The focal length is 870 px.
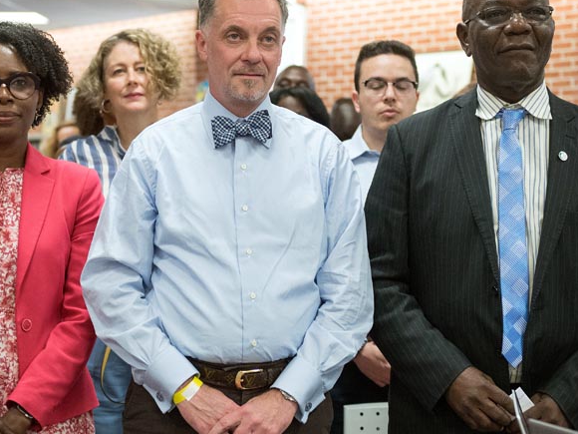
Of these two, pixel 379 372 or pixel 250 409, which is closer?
pixel 250 409

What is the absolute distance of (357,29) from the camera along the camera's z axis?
888cm

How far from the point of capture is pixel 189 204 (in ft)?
6.33

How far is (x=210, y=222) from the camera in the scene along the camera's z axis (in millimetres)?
1921

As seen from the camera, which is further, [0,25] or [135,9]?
[135,9]

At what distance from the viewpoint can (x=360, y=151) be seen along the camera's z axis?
3.31 metres

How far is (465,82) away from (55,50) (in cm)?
618

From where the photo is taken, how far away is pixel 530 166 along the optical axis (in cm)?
201

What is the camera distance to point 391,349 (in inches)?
78.8

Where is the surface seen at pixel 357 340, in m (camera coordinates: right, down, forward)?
(0.15, 0.27, 1.94)

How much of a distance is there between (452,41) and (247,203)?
669 cm

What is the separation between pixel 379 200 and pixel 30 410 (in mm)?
969

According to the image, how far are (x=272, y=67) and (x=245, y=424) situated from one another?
80 cm

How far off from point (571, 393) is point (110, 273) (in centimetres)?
103

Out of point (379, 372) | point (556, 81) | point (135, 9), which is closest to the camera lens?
point (379, 372)

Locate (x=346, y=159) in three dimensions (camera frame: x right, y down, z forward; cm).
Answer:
(14, -14, 208)

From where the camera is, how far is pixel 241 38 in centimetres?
199

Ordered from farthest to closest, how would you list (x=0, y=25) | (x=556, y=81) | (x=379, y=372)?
(x=556, y=81) > (x=379, y=372) > (x=0, y=25)

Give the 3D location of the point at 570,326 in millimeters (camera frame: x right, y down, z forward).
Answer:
(618, 241, 1939)

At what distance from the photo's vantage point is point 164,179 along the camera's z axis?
6.41ft

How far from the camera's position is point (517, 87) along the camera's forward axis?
6.63 ft

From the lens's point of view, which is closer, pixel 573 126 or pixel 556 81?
pixel 573 126

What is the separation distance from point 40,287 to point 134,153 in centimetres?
45
